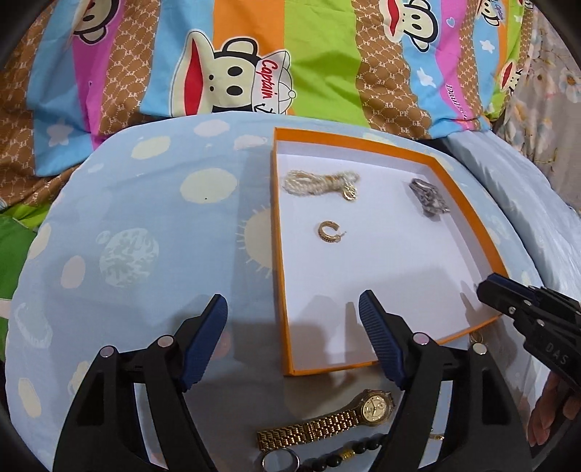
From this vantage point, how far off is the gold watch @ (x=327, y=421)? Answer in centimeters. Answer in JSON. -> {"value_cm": 8.7}
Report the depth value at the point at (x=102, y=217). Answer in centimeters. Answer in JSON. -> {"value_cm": 14.6}
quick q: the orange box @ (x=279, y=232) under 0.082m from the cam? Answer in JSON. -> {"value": false}
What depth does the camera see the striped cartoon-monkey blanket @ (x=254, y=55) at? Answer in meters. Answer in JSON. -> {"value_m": 0.290}
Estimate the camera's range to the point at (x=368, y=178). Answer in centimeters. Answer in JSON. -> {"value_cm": 22.5}
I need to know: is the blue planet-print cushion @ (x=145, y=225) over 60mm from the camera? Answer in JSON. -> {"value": true}
